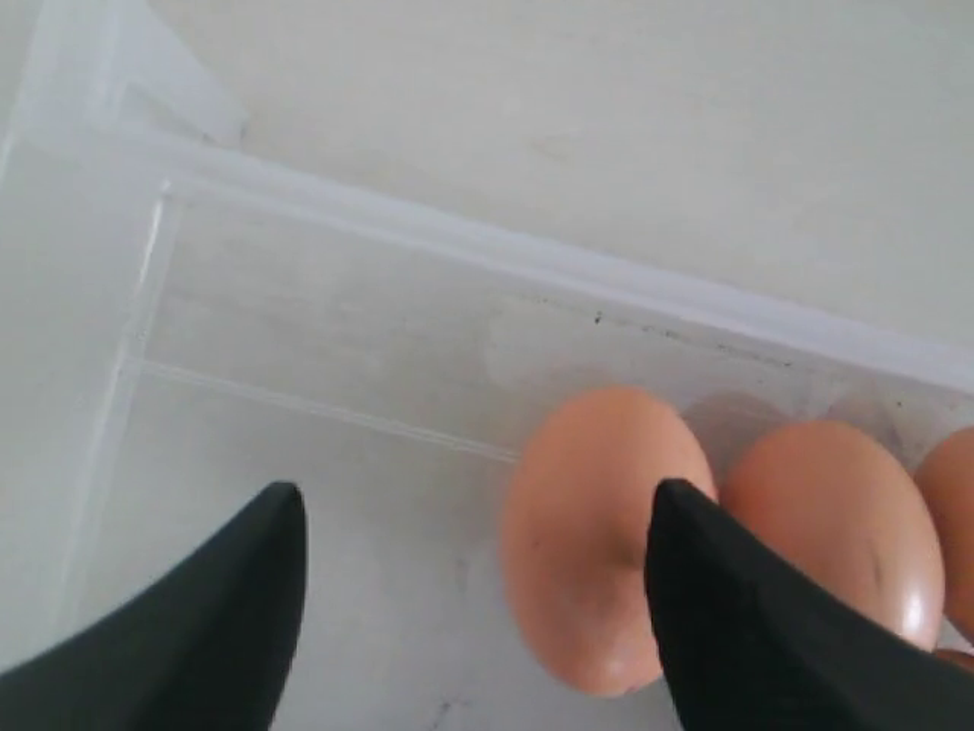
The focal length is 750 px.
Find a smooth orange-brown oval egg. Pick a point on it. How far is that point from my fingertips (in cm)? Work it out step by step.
Where the fingertips would meet: at (481, 534), depth ~ 12.0 cm
Smooth orange-brown oval egg: at (594, 465), depth ~ 13.8 cm
Ahead = object depth - fingertip depth = 13.8 - 12.0 = 1.8 cm
Right of the fingertips ~ 2.1 cm
Down from the fingertips ~ -0.8 cm
Distance = sqrt(ahead**2 + right**2 + down**2) = sqrt(1.8**2 + 2.1**2 + (-0.8)**2) = 2.9 cm
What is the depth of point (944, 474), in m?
0.155
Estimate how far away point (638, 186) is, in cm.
18.2
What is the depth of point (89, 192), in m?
0.181
